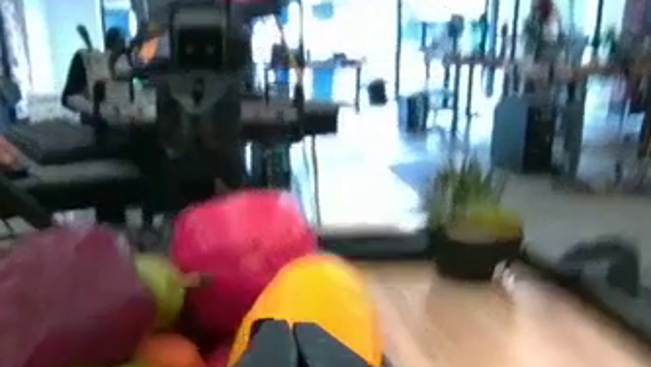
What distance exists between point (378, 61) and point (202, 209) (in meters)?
4.92

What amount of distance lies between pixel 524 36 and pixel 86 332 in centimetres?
523.6

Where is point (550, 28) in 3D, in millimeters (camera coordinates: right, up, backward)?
(1603, 1113, -4977)

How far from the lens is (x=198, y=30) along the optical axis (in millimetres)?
554

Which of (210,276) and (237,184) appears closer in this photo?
(210,276)

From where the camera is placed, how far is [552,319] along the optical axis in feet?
2.00

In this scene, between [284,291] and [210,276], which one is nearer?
[284,291]

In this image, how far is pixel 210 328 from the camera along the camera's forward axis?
30.7 cm

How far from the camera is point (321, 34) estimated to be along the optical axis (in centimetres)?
501.4

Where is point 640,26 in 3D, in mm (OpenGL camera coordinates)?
(2049, 1023, -4599)

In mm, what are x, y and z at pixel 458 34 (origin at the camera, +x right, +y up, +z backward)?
(1005, 1148, -5236)

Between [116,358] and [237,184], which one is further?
[237,184]

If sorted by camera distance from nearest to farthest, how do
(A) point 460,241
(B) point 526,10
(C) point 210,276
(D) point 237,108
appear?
1. (C) point 210,276
2. (D) point 237,108
3. (A) point 460,241
4. (B) point 526,10

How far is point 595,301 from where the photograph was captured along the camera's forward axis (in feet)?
2.08

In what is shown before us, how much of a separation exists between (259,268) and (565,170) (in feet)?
15.89

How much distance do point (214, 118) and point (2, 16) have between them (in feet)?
15.38

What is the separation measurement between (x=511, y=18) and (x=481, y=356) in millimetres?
4962

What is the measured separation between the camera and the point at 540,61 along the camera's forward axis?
503.0cm

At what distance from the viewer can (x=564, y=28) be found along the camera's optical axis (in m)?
4.92

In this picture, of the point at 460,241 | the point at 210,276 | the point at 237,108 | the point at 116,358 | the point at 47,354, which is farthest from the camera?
the point at 460,241

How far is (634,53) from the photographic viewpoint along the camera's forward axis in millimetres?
4626

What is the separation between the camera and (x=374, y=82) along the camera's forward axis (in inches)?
203.02

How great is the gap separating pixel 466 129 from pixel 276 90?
481.3 centimetres
